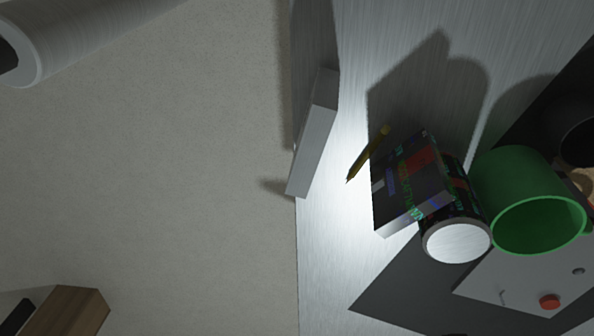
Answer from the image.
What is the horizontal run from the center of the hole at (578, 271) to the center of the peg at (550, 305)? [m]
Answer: 0.077
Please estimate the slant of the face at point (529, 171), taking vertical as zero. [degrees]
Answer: 0
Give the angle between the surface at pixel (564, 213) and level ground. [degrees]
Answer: 90
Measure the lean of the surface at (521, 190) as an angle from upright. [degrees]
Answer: 0
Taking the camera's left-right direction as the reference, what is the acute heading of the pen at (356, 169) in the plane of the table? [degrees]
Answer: 65
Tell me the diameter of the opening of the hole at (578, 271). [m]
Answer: 0.017
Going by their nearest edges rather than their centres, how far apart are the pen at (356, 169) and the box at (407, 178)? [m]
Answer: 0.009
